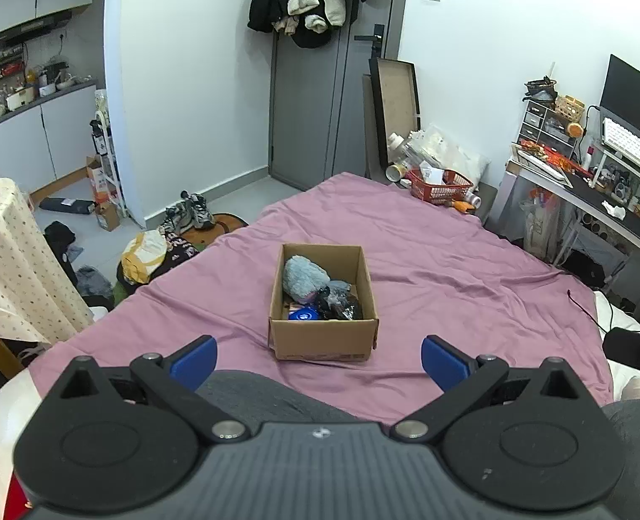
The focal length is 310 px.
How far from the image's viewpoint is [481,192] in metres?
1.10

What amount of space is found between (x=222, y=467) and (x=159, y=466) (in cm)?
1.2

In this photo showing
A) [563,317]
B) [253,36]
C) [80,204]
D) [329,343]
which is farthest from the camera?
[80,204]

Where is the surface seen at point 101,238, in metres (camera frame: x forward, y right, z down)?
(1.341, -1.141, -0.114)

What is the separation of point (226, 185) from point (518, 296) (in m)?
1.61

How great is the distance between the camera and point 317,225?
2.515 feet

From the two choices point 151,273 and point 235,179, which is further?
point 235,179

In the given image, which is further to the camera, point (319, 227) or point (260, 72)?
point (260, 72)

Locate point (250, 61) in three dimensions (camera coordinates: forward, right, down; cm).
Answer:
(142.8, -37.9, -108.6)

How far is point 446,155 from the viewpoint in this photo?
1111 millimetres

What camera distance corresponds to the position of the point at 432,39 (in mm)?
1004

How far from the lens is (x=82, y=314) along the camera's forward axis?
24.01 inches

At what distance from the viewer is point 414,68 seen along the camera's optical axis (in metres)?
1.13

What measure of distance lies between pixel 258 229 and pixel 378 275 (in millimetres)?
312

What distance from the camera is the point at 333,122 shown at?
5.028ft

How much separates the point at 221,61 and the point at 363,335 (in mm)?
1518

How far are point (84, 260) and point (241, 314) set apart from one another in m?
1.21

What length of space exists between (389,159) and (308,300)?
760mm

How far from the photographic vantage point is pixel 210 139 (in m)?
1.51

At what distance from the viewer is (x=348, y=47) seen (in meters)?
1.25

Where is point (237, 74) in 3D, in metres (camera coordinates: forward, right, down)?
(1.419, -0.440, -0.992)

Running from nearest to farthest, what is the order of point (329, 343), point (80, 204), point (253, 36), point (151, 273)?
point (329, 343), point (151, 273), point (253, 36), point (80, 204)

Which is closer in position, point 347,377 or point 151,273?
point 347,377
